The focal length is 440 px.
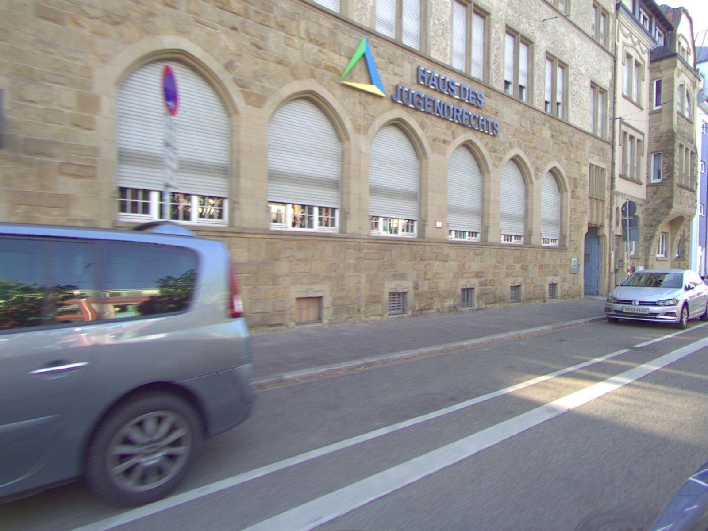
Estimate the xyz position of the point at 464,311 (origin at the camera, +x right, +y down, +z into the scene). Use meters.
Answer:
(3.08, 1.23, 12.21)

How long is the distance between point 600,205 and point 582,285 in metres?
3.73

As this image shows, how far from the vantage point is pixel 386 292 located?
1052 centimetres

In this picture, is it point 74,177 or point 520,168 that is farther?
point 520,168

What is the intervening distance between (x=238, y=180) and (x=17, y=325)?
19.6 feet

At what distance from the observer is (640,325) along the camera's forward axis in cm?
1087

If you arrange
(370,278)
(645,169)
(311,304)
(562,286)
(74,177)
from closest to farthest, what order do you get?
(74,177) < (311,304) < (370,278) < (562,286) < (645,169)

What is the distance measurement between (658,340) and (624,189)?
1400 cm

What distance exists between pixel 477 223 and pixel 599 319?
4.20 meters

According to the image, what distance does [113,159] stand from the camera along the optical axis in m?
6.67

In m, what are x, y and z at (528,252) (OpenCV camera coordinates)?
(5.84, -0.41, 14.75)

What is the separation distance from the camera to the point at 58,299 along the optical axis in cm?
250

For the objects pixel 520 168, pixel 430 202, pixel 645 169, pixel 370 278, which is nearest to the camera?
pixel 370 278

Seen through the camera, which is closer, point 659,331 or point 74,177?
point 74,177

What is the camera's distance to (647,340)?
883cm

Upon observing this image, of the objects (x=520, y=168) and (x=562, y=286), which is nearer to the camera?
(x=520, y=168)

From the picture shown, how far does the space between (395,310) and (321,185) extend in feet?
11.6

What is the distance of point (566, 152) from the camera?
54.0 ft

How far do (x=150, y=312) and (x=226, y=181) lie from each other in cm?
572

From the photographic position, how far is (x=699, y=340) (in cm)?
868

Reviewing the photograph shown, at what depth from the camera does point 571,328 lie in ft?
34.0

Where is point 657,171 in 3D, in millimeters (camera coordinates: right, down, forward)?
(15422, -4625, 22426)

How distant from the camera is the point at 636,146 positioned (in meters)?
21.3
